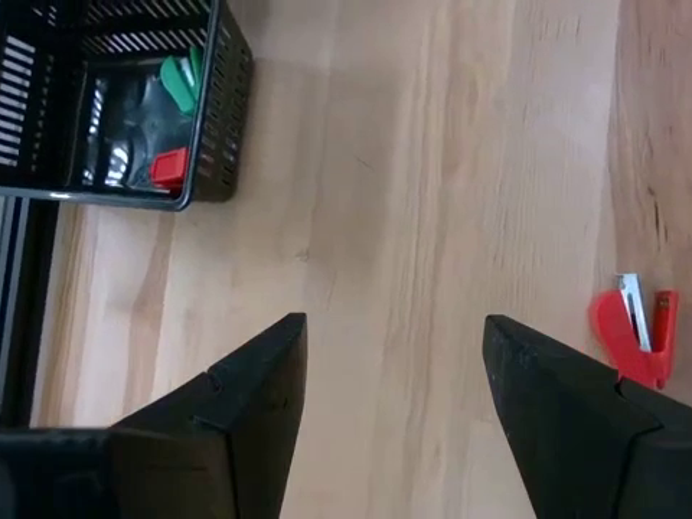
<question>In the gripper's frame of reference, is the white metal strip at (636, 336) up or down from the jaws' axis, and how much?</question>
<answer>3.1cm down.</answer>
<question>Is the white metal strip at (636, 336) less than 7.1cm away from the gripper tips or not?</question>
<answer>No.</answer>
